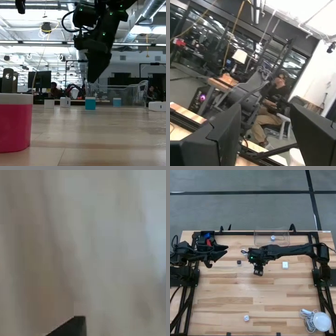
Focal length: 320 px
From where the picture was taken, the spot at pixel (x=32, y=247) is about 19.6 centimetres away.
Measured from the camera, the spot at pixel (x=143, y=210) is 19.1 centimetres away.
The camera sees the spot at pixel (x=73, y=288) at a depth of 19.3 centimetres.
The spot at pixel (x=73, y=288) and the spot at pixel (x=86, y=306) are 1.3 centimetres apart.
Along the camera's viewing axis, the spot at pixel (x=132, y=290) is 19.0 centimetres out.
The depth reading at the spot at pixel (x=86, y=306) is 19.1 centimetres.
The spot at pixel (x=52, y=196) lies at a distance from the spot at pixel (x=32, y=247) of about 3.3 centimetres.
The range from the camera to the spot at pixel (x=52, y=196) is 19.6 centimetres.
